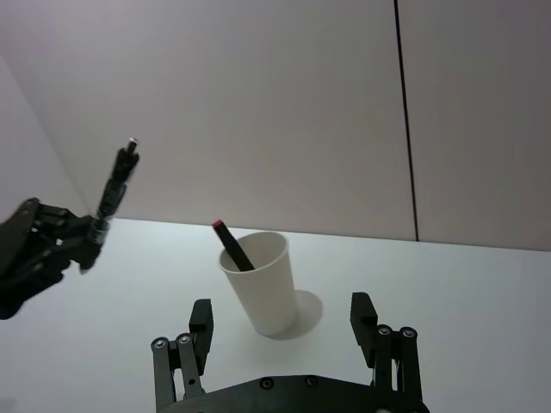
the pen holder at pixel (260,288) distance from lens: 15.4 in
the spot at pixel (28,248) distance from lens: 9.5 in
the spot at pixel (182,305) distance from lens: 21.8 in
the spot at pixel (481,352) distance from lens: 13.7 in
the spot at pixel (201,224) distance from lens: 31.3 in
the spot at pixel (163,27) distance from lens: 22.4 in
